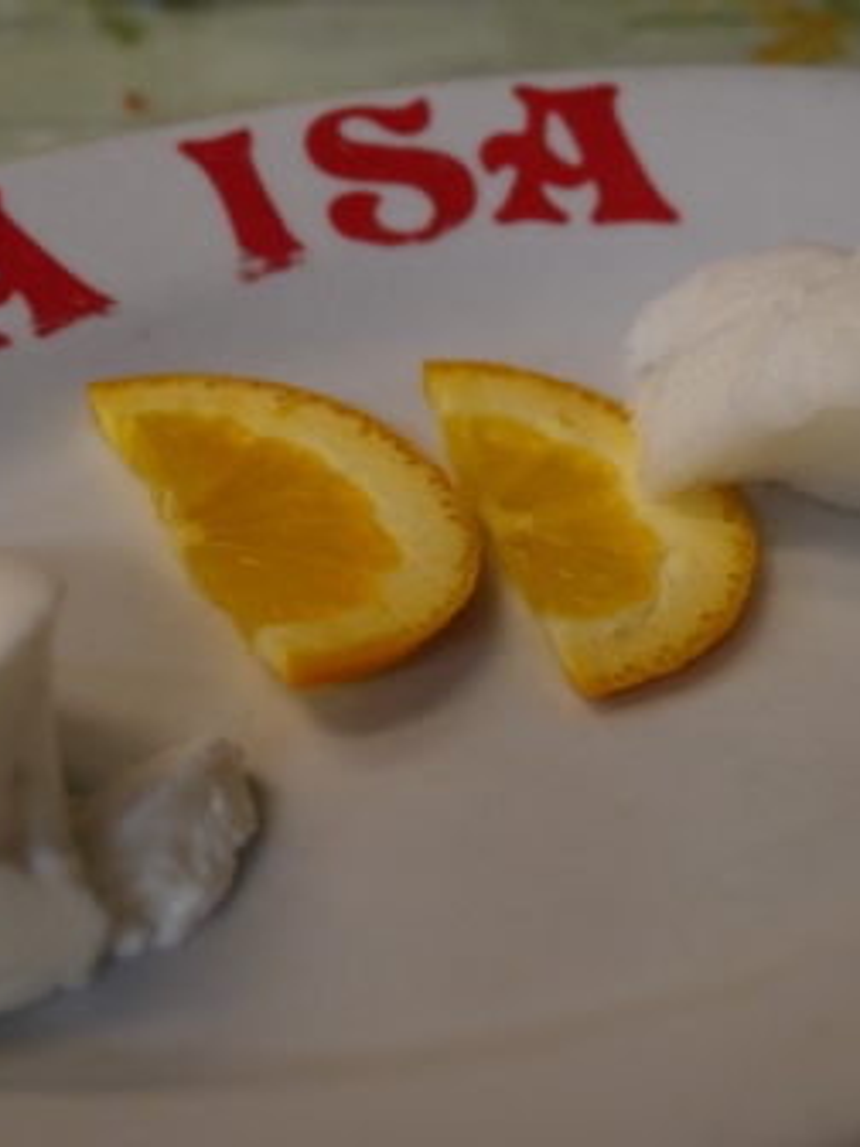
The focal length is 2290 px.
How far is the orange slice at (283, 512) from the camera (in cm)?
33.1
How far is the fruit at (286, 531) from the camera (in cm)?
33.1
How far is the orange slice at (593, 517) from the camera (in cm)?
33.3
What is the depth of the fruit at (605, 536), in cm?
33.3
